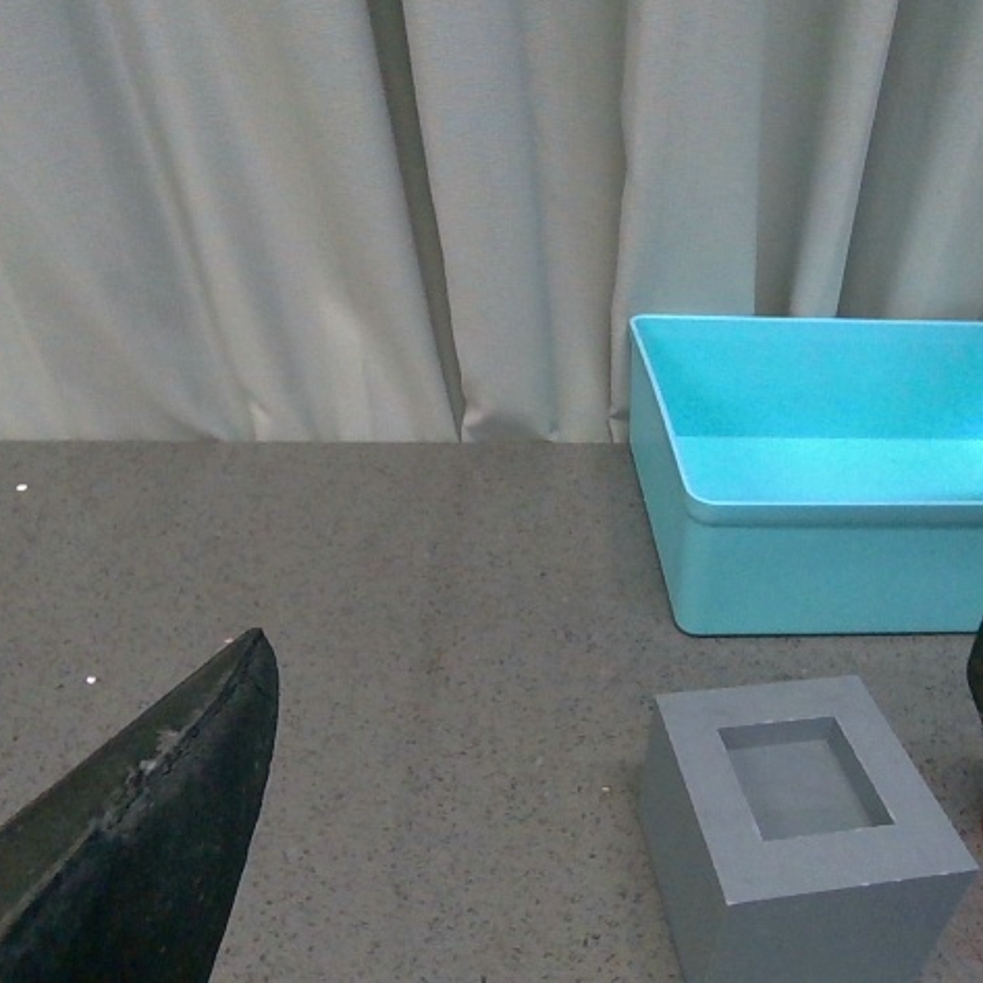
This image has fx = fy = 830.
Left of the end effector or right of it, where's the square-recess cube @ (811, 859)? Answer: Right
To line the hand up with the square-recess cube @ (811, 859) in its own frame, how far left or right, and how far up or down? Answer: 84 mm right and 180 mm down
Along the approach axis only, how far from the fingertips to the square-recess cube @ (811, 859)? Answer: 102 mm
